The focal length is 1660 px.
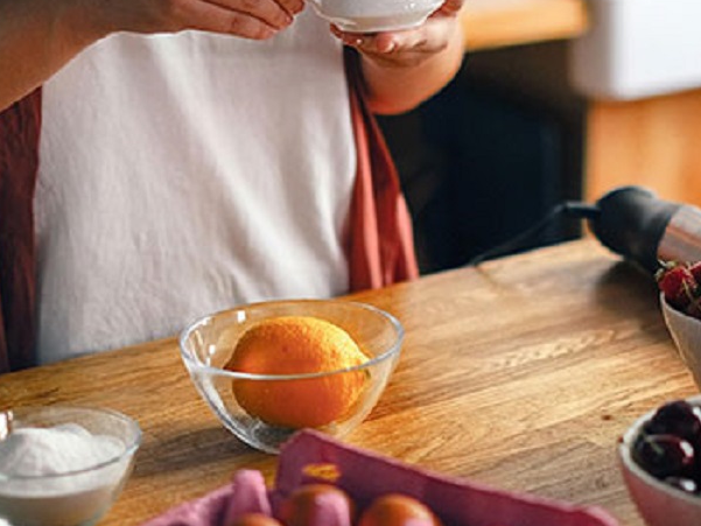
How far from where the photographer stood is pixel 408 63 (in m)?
1.46

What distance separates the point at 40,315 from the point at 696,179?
1503mm

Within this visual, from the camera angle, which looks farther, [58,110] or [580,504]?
[58,110]

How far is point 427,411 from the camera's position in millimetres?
1209

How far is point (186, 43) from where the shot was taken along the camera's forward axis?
1.46m

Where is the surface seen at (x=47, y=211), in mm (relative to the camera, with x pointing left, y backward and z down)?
(261, -1437, -44)

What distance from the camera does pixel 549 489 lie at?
3.53 ft

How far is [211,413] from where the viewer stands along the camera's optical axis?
3.99ft

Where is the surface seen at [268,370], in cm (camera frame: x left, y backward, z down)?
(5, -112, 7)

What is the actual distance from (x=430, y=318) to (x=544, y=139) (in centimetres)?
130

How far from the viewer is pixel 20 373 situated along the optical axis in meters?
1.31

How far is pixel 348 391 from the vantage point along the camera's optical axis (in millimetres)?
1126

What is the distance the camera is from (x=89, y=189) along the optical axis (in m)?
1.44

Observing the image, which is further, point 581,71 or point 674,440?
point 581,71

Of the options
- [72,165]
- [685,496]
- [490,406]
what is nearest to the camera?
[685,496]

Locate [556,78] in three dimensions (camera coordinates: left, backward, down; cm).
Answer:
(-32, -261, -29)

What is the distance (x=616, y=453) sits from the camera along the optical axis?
1.13m

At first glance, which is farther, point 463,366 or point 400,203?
point 400,203

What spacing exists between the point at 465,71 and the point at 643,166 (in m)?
0.38

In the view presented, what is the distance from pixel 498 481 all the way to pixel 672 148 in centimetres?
166

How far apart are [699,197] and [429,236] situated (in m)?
0.51

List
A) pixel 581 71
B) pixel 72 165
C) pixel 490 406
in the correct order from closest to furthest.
pixel 490 406
pixel 72 165
pixel 581 71

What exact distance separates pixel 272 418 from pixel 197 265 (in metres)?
0.39
